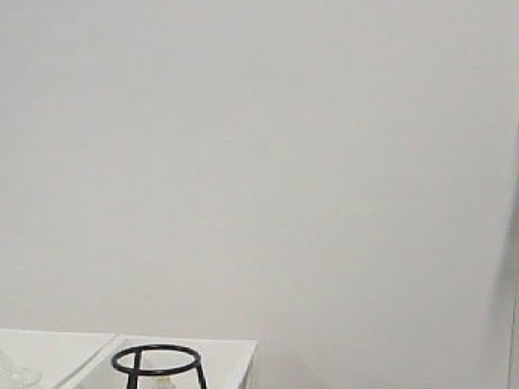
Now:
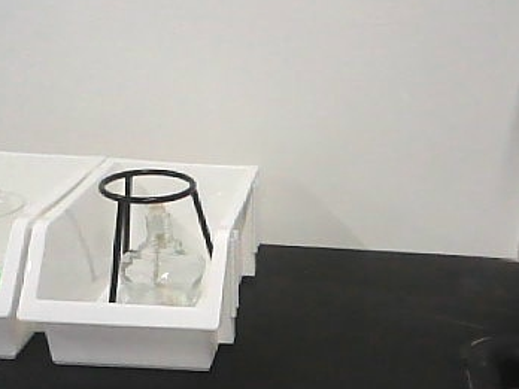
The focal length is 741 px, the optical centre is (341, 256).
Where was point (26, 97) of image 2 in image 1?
[47, 280]
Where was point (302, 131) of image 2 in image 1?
[298, 309]
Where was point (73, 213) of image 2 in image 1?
[84, 387]
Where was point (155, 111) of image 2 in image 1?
[165, 291]
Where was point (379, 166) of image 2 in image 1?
[370, 340]
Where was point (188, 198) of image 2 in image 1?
[193, 371]
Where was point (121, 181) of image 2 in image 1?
[131, 355]
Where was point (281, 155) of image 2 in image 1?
[279, 331]
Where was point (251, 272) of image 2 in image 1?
out of view
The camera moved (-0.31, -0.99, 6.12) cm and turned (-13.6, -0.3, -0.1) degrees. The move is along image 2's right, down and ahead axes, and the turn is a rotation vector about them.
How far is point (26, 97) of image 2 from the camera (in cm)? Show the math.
In image 1: (47, 280)
Lens distortion: small
Without the rotation = (47, 280) rotated by (13.6, 0.3, 0.1) degrees = (46, 102)
Parallax in x = 46 − 26 = 20 px
Pixels from centre = 46 − 341 = -295 px
Depth = (focal length × move right − pixels from centre × move ahead) ÷ parallax = (741 × (-0.31) − (-295) × 6.12) ÷ 20 = (-229.71 − (-1805.4)) ÷ 20 = 1575.69 ÷ 20 = 78.8 cm
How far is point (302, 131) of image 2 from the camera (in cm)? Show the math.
In image 1: (298, 309)
Lens distortion: small
Without the rotation = (298, 309) rotated by (13.6, 0.3, 0.1) degrees = (302, 132)
Parallax in y = 132 − 131 = 1 px, too small to triangulate
Depth ≈ 79.1 cm
